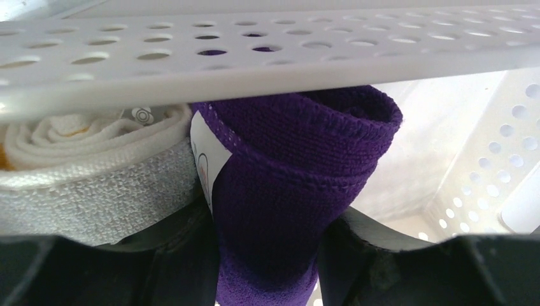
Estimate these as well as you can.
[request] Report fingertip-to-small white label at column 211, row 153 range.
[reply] 6.6 cm
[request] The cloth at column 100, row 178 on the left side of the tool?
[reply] yep
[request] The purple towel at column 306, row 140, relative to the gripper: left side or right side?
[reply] right
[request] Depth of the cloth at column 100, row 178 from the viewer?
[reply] 8.8 cm
